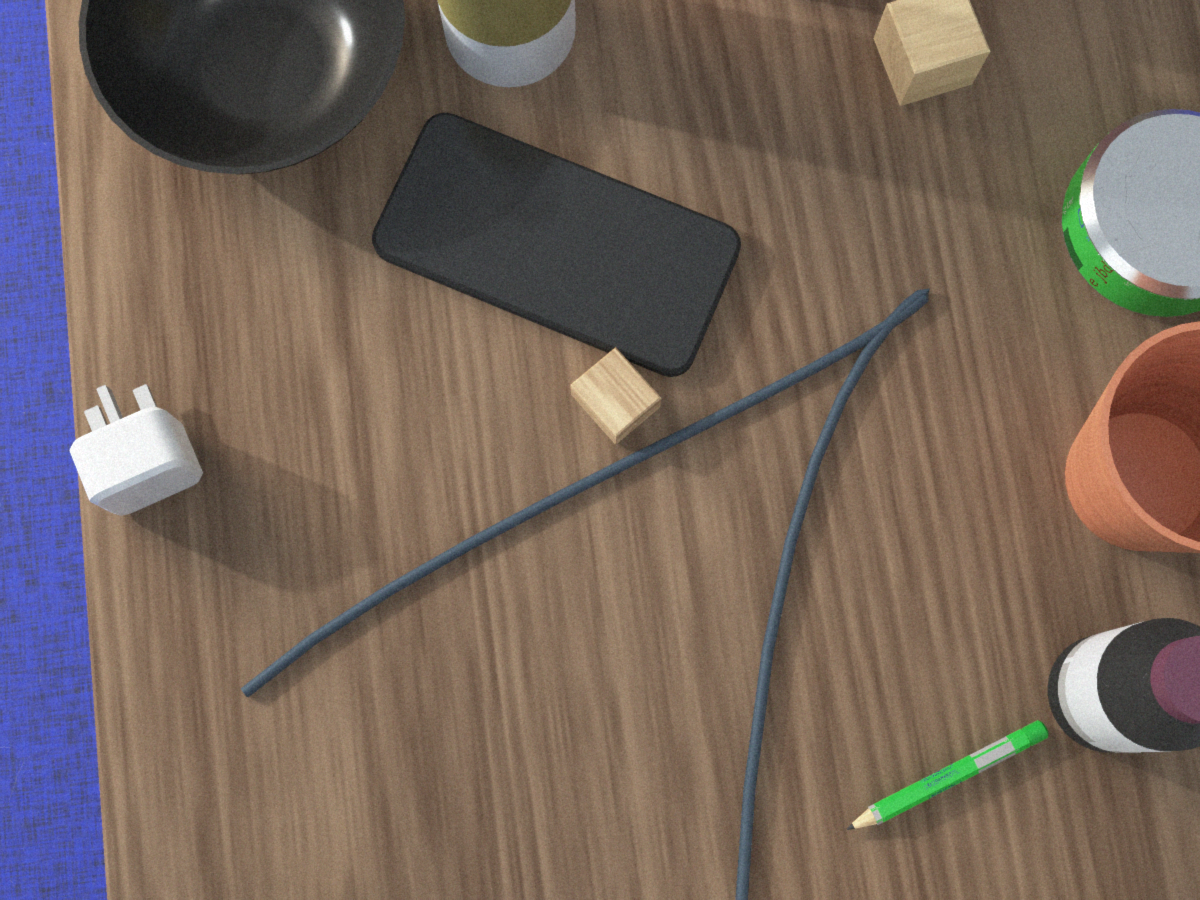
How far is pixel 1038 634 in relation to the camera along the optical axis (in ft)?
2.10

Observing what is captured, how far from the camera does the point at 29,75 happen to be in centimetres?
156.5

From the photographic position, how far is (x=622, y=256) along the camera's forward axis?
0.67 meters

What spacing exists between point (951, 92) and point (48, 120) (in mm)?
1139

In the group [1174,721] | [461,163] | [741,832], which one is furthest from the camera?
[461,163]

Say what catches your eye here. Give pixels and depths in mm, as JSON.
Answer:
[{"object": "block", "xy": [615, 395], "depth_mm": 643}, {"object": "plug", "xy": [133, 455], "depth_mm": 614}]

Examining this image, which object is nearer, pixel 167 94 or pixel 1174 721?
pixel 1174 721

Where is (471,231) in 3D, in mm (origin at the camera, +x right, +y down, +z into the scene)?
(-56, -96, 669)

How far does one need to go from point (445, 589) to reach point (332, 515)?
0.191 ft

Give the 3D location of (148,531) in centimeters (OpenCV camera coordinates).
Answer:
(-19.2, 3.5, 65.0)

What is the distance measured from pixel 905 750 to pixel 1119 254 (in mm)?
225

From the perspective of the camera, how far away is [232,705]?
635 millimetres

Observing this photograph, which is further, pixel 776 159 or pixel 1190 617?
pixel 776 159

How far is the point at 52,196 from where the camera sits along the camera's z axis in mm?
1539

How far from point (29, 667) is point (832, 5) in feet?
3.50

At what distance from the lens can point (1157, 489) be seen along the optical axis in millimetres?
650

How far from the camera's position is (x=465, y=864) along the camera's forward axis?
2.041 ft

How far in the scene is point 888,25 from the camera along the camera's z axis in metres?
0.67
